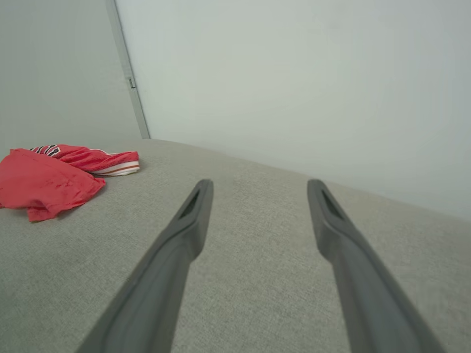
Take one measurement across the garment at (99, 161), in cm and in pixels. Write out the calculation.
Real span ≈ 15.6 cm
Endpoints: (49, 156), (139, 165)
Span in the image = √((139 - 49)² + (165 - 156)²) = 90 px
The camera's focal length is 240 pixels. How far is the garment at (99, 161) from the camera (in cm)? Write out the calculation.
Distance = focal length × real span / span in the image = 240 × 15.6 / 90 = 41.6 cm
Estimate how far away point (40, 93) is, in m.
0.609
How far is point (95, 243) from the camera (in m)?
0.293
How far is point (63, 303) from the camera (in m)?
0.230
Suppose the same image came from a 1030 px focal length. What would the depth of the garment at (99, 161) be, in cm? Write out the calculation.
Distance = focal length × real span / span in the image = 1030 × 15.6 / 90 = 178.5 cm
